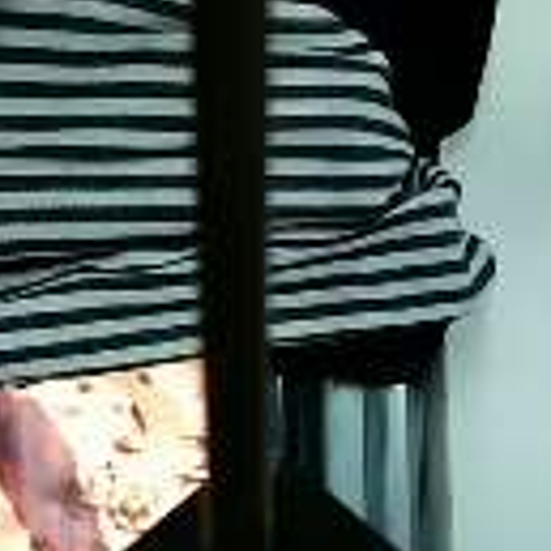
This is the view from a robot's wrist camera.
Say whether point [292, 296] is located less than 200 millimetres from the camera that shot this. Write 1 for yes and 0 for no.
0
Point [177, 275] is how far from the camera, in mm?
Its depth is about 268 millimetres.
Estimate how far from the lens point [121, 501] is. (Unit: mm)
It's roughly 305 millimetres from the lens.
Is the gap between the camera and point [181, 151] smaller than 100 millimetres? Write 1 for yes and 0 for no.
0
